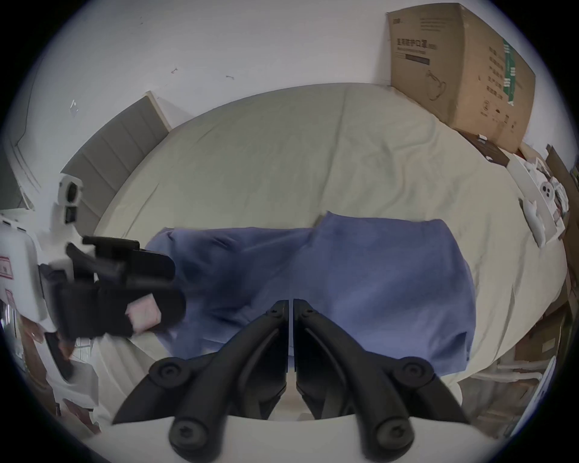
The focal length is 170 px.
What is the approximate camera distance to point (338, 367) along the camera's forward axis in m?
0.048

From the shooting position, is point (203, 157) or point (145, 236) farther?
point (203, 157)

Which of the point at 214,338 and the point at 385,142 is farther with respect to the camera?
the point at 385,142

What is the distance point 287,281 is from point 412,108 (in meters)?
0.710

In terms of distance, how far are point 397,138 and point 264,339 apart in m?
0.430

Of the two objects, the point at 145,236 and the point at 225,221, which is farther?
the point at 145,236

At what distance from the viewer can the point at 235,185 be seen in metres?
0.300

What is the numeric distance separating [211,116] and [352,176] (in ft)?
2.767

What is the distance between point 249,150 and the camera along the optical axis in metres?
0.364

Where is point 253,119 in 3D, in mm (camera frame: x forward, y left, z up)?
(498, 122, 386)

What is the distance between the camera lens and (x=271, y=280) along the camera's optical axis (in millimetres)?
168

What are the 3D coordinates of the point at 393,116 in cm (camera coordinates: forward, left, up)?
(36.6, -30.3, 33.7)

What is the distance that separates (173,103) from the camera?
776 millimetres

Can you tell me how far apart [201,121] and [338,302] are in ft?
3.298

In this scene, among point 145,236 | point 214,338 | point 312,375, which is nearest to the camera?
point 312,375

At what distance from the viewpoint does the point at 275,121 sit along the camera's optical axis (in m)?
0.443

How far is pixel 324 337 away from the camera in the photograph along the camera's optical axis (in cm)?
6.4

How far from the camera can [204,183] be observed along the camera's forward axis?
33.1 centimetres

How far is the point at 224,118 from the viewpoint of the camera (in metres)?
0.601

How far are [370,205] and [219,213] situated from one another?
23.3cm

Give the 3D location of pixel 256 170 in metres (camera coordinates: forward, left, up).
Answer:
(0.313, 0.064, 0.119)

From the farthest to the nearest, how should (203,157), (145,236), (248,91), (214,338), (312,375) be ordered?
(248,91) → (203,157) → (145,236) → (214,338) → (312,375)

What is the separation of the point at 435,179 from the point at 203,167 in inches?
19.80
